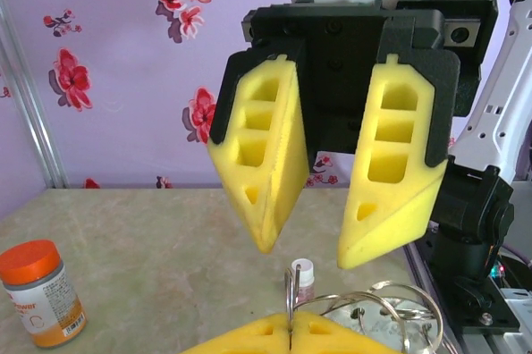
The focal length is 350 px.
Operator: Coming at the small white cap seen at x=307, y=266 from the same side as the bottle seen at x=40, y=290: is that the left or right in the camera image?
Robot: Left.
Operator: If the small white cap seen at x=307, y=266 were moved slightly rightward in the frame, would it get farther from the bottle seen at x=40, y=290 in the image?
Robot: Yes.
